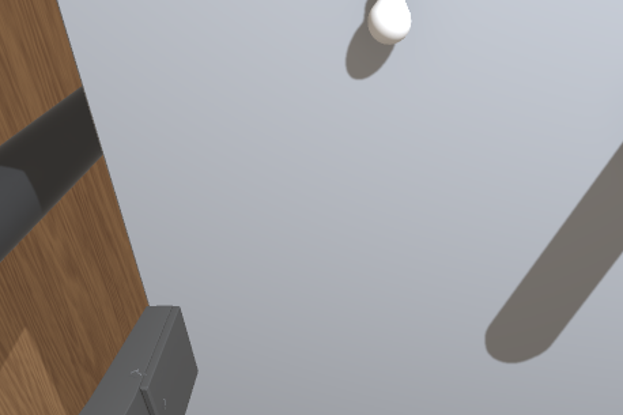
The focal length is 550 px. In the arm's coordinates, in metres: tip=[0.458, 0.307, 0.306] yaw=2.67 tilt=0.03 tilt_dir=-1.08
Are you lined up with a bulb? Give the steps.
Bulb: at (389, 15)
Where the gripper would land: (386, 17)
Offset right in the picture: about 0.002 m
Offset up in the picture: about 0.000 m
Picture right, in the arm's axes = (cos(yaw), sin(yaw)) = (cos(2.67), sin(2.67)) = (-0.891, 0.454)
Picture up, in the arm's axes = (-sin(yaw), cos(yaw)) = (-0.454, -0.891)
Move = offset right * picture right + offset up * picture up = 0.002 * (-0.891, 0.454) + 0.000 * (-0.454, -0.891) = (-0.002, 0.001) m
New position = tip + move = (0.458, 0.307) + (-0.002, 0.001) = (0.456, 0.308) m
Length of the move = sqrt((-0.002)^2 + 0.001^2) = 0.002 m
Lined up (within 0.02 m)? 0.002 < 0.02, so yes
